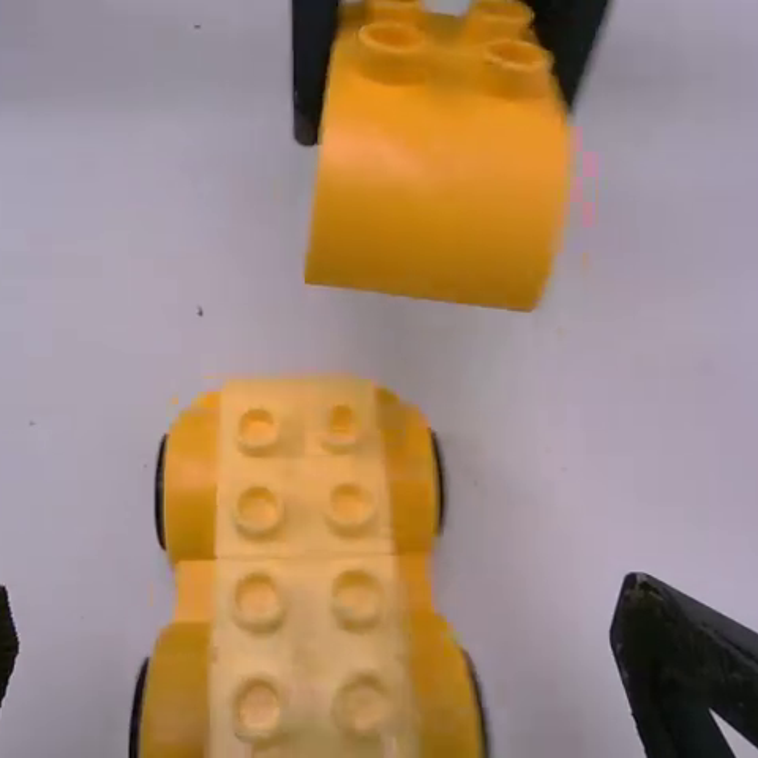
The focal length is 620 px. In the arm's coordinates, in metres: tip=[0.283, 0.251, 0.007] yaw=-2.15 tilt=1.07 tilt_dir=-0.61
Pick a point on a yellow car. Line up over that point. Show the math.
Yellow car: at (305, 553)
Spot straight below the gripper: (309, 624)
Gap right in the image ~ 0.000 m
Gap up in the image ~ 0.012 m
Image right, in the arm's axes = (cos(yaw), sin(yaw)) = (cos(-2.15), sin(-2.15)) = (-0.547, -0.837)
Image up, in the arm's axes = (-sin(yaw), cos(yaw)) = (0.837, -0.547)
Move = gap right * image right + gap up * image up = 0.000 * (-0.547, -0.837) + 0.012 * (0.837, -0.547) = (0.010, -0.007) m
Target = tip + move = (0.283, 0.251) + (0.010, -0.007) = (0.293, 0.244) m
Length of the move = sqrt(0.010**2 + (-0.007)**2) = 0.012 m
Lined up to begin with (within 0.02 m)? 0.012 < 0.02, so yes
